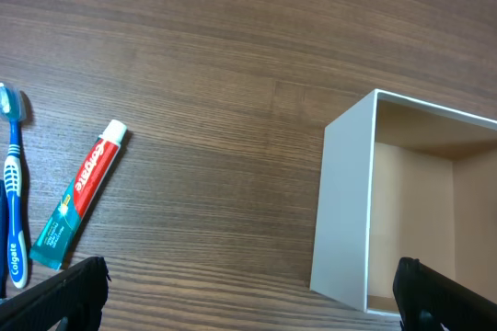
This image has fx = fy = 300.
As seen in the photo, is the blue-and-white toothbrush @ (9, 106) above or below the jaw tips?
Above.
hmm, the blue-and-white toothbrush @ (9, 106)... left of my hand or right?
left
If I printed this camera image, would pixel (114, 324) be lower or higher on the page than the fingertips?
Lower.
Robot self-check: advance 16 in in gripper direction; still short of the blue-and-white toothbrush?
No.
